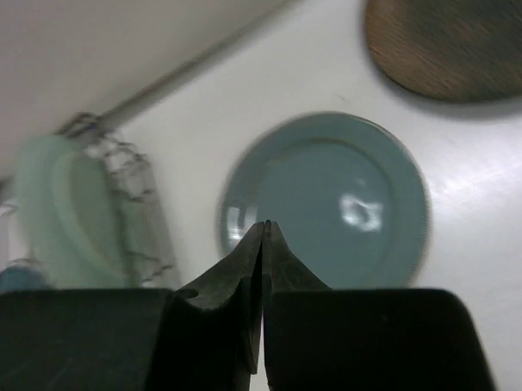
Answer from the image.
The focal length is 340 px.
**If the round speckled brown plate at [466, 38] were dragged vertically to the bottom of the photo, would the bottom-right quarter contain it?**
yes

**Which side border of the image, right or left, has more space between it and the round speckled brown plate at [466, 38]?**
left

